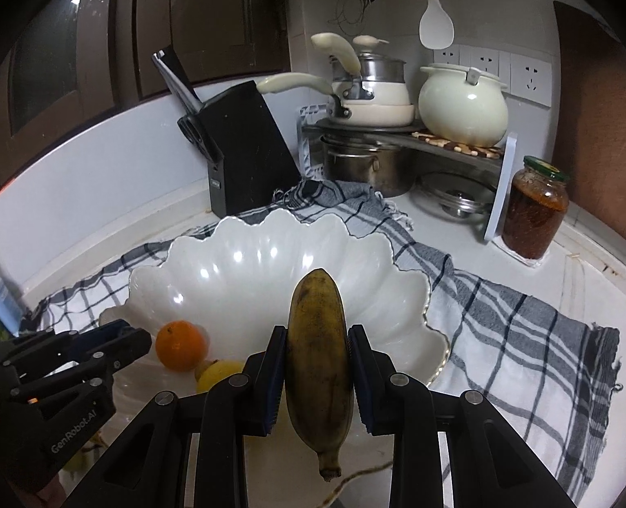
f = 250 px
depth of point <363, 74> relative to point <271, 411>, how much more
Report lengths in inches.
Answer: 11.0in
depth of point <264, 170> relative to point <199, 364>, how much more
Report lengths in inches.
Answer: 8.8in
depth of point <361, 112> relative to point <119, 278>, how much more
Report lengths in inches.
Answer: 2.4in
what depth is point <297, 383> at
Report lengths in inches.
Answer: 3.6in
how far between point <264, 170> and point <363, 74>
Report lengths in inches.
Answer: 9.7in
